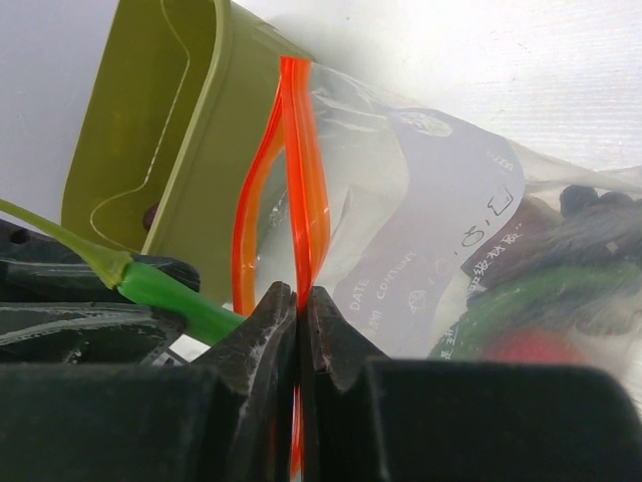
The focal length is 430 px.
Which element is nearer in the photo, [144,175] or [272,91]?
[272,91]

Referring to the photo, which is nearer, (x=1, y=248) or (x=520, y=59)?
(x=1, y=248)

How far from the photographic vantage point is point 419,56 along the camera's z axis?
16.32 inches

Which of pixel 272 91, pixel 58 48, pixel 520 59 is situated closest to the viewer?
pixel 520 59

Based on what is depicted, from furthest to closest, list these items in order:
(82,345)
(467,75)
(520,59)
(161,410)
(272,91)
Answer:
1. (272,91)
2. (467,75)
3. (520,59)
4. (82,345)
5. (161,410)

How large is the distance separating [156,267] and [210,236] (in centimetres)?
32.8

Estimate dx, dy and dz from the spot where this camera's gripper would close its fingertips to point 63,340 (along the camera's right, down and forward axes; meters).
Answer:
(-0.087, 0.019, 0.005)

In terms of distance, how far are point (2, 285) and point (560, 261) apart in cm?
32.3

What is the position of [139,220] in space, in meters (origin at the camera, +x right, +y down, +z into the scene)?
(-0.281, -0.032, 0.659)

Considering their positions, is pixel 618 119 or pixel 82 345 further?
pixel 618 119

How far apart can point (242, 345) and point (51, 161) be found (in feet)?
2.285

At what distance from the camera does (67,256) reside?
167 millimetres

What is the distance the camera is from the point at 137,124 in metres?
0.631

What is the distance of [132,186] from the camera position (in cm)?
66.2

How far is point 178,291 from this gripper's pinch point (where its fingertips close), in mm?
43

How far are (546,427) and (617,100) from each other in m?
0.350

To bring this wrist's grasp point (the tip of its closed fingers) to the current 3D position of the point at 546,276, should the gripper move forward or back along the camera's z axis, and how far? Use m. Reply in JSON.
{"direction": "forward", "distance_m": 0.155}

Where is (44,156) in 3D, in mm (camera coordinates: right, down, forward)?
(-420, -129, 637)

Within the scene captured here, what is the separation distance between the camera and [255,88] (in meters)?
0.414

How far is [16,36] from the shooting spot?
583 millimetres

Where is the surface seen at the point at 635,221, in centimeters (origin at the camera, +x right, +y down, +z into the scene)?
(20.5, -1.3, 28.6)

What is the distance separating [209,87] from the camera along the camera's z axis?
376 millimetres

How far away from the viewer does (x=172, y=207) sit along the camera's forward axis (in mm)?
421

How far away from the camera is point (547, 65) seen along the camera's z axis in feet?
1.108

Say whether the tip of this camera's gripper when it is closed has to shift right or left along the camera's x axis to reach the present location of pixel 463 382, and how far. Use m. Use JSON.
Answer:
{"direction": "right", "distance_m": 0.019}

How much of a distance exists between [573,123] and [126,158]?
22.68 inches

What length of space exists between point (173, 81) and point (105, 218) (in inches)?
8.93
